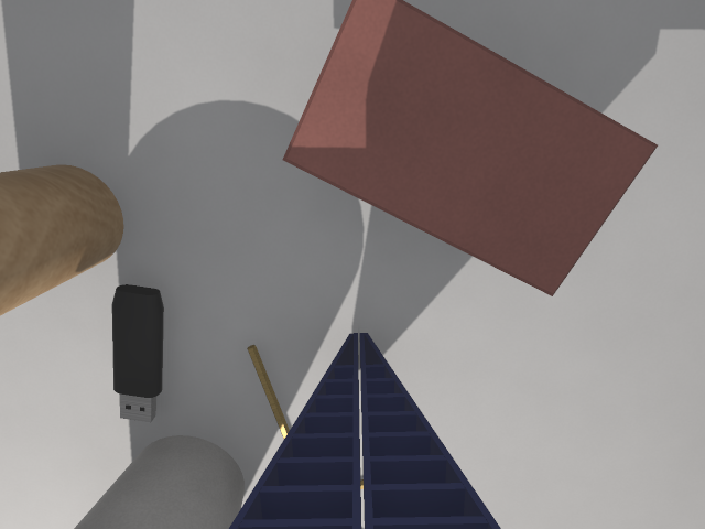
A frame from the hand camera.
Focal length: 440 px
which one is more distant pixel [95, 13] or the USB stick at [138, 349]
Options: the USB stick at [138, 349] | pixel [95, 13]
-> the USB stick at [138, 349]
The box at [463, 143] or the cylinder at [53, 229], which one's closer?
Options: the cylinder | the box
-> the box
Say the depth of pixel [302, 234].
Options: 14.9 cm | 7.3 cm | 30.4 cm
-> 14.9 cm
For this image, determine the depth of pixel [213, 45].
Options: 13.2 cm | 28.9 cm
-> 13.2 cm
Of pixel [434, 412] and pixel [225, 9], which one is farther from the camera?
Options: pixel [225, 9] | pixel [434, 412]
-> pixel [434, 412]
Say the depth of pixel [527, 243].
Options: 5.6 cm | 9.5 cm | 3.3 cm
-> 9.5 cm
the camera and pixel [266, 164] more than 20 cm apart?
Options: No | Yes
-> No
Compute the norm of the vector from the USB stick at [138, 349] to the cylinder at [53, 229].
Options: 5.7 cm | 11.0 cm | 21.3 cm | 2.9 cm
-> 5.7 cm
